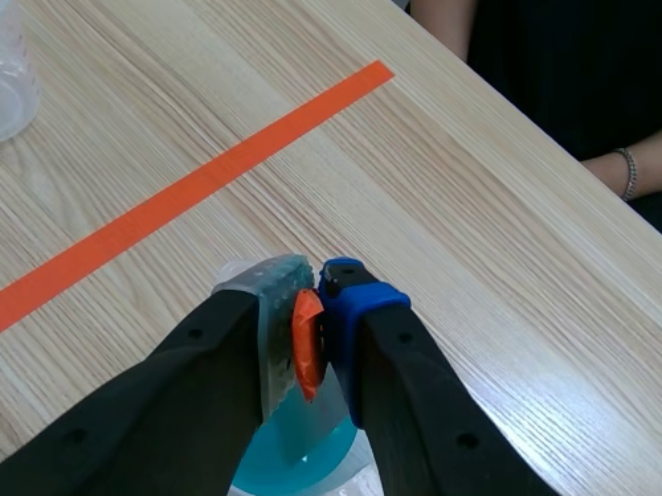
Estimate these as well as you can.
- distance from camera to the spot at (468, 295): 33.6 centimeters.
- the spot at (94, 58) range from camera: 36.6 centimeters.
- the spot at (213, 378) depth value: 8.8 centimeters.
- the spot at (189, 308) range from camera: 29.9 centimeters.
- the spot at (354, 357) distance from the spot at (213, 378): 2.9 centimeters.
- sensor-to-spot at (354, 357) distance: 10.4 centimeters.
